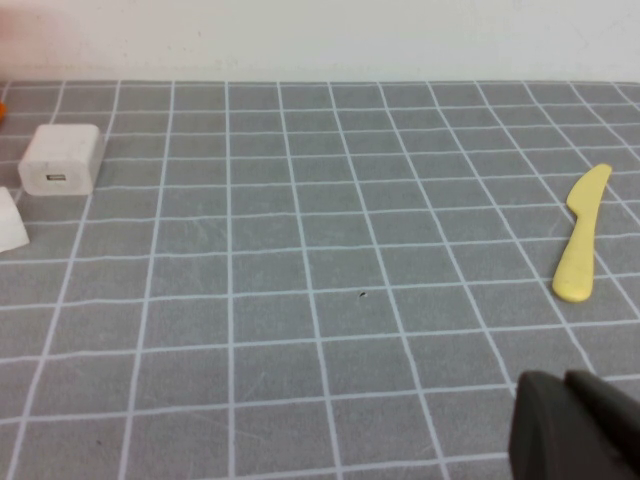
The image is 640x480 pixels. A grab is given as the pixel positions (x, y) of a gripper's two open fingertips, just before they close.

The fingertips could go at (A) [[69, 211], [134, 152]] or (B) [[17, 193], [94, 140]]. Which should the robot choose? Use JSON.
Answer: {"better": "B", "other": "slips"}

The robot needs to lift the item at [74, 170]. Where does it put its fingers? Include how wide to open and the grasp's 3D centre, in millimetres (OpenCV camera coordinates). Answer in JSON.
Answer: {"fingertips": [[4, 168], [128, 164]], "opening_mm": 86, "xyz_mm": [-186, -64, 453]}

